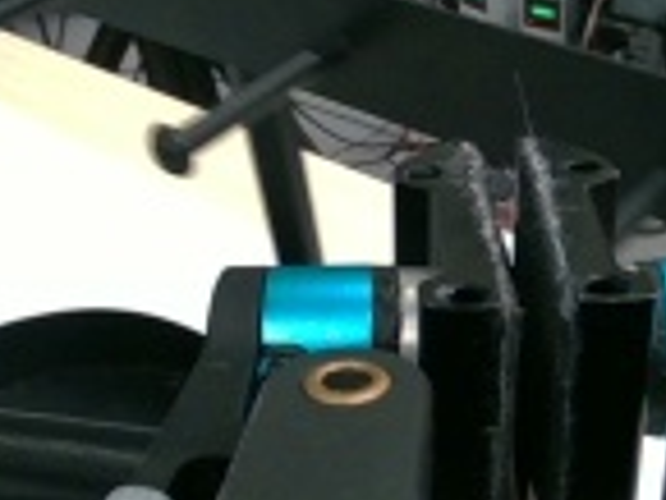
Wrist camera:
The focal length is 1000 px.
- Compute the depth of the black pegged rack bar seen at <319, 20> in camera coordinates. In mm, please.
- 177 millimetres
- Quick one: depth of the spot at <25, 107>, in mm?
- 553 millimetres
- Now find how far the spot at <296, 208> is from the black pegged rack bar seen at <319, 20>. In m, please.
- 0.06 metres
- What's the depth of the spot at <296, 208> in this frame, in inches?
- 9 inches
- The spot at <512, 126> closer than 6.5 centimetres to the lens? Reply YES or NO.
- NO
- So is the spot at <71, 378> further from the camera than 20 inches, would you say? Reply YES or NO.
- NO
